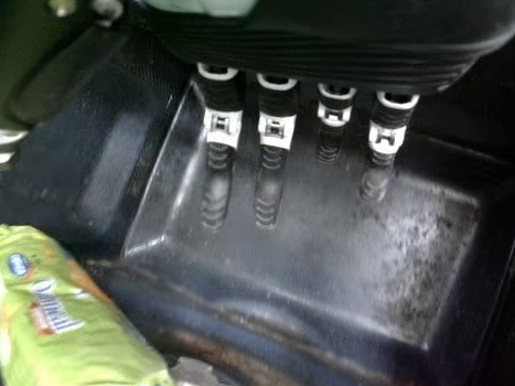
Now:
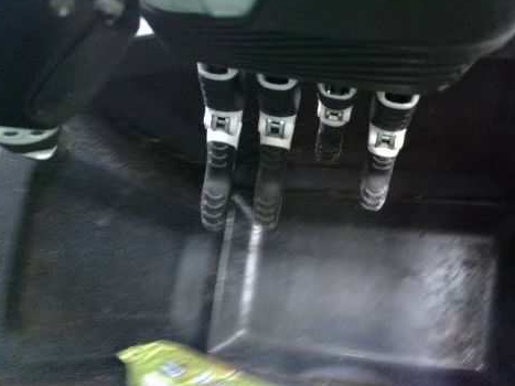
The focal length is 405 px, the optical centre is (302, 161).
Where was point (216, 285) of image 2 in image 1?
[149, 179]
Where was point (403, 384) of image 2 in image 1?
[333, 343]
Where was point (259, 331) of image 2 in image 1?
[186, 242]
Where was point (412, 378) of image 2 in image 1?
[346, 339]
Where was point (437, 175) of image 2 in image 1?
[434, 102]
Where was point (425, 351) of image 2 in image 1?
[367, 310]
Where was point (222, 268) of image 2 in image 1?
[159, 161]
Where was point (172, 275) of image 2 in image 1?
[92, 153]
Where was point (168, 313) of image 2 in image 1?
[80, 198]
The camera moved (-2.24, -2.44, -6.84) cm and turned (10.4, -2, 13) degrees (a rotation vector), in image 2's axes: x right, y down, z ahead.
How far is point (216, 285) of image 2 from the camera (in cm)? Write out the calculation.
Match in image 1: (149, 179)
Lens distortion: too large to triangulate
Estimated depth: about 41.4 cm
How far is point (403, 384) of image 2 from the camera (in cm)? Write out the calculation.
Match in image 1: (333, 343)
Lens distortion: too large to triangulate
Estimated depth: about 33.4 cm
